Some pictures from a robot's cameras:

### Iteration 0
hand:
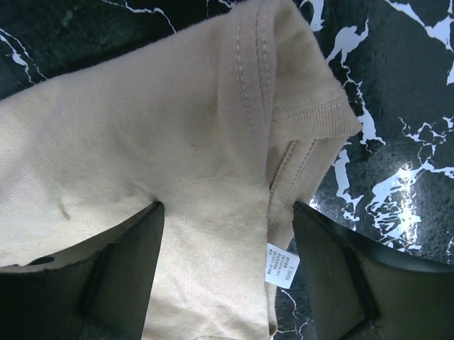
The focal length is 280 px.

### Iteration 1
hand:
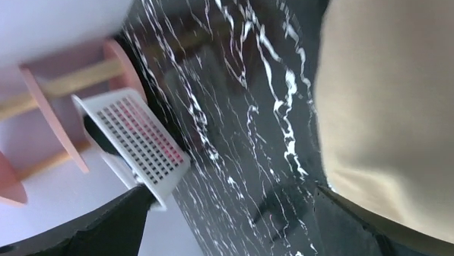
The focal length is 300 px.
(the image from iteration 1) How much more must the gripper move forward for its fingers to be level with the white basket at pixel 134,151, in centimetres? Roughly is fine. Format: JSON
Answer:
{"result_cm": 26}
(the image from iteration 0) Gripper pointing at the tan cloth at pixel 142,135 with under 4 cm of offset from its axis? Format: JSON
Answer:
{"result": false}
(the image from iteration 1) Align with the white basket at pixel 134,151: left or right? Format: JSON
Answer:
{"result": "left"}
